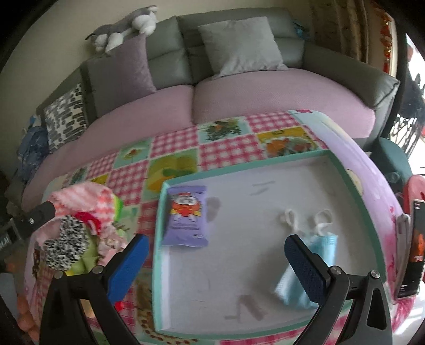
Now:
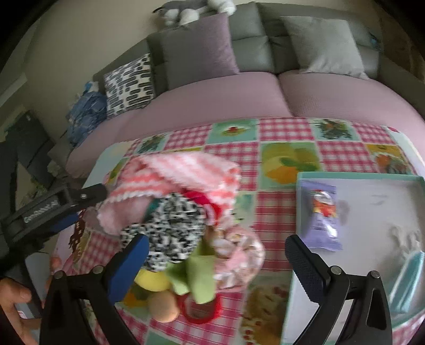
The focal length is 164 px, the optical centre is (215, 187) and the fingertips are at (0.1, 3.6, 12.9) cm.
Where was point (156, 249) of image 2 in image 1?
[61, 253]
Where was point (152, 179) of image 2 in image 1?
[60, 207]
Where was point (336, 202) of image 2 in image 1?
[202, 200]
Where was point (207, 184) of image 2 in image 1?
[89, 205]
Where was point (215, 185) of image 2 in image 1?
[94, 205]
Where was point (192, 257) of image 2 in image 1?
[84, 258]
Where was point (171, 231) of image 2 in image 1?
[70, 241]
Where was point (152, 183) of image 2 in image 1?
[59, 210]
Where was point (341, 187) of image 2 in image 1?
[213, 185]
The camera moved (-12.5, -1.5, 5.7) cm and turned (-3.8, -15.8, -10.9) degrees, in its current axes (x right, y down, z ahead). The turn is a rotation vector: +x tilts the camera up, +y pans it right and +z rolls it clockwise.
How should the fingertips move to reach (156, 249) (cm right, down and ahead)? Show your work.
Same point in image 1: (61, 253)
Lens distortion: too large to triangulate
Estimated depth ≈ 13.6 cm
Right of the camera ≈ -5.5 cm
Down from the camera ≈ 5.7 cm
Offset = (right, down, depth) - fingertips = (-5.5, 5.7, 13.6) - (0.1, 3.6, 12.9) = (-5.6, 2.1, 0.7) cm
Between the fingers? no
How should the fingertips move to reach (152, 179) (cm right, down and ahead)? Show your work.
Same point in image 1: (60, 207)
Lens distortion: too large to triangulate
Estimated depth ≈ 18.0 cm
Right of the camera ≈ -7.3 cm
Down from the camera ≈ -1.0 cm
Offset = (right, down, depth) - fingertips = (-7.3, -1.0, 18.0) - (0.1, 3.6, 12.9) = (-7.4, -4.6, 5.1) cm
Between the fingers? no
